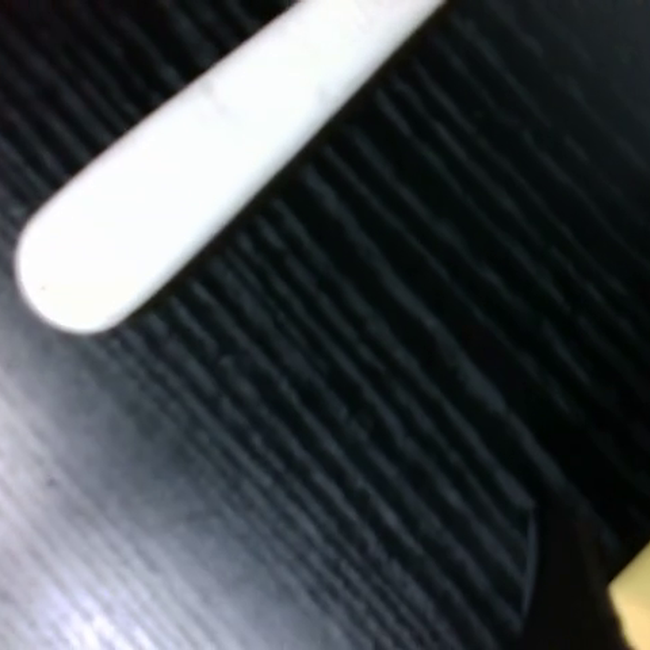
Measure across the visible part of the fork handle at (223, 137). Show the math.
Real size ≈ 2.1 cm
Edge pixels: (181, 91), (266, 184)
Size in pixels = √((266 - 181)² + (184 - 91)²) = 126 px
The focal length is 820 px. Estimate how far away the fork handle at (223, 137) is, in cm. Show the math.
Depth = focal length × real size / size in pixels = 820 × 2.1 / 126 = 13.7 cm
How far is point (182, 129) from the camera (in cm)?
14.3
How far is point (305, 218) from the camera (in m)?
0.145
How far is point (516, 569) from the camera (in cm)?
14.9
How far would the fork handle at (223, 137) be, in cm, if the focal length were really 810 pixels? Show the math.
Depth = focal length × real size / size in pixels = 810 × 2.1 / 126 = 13.5 cm
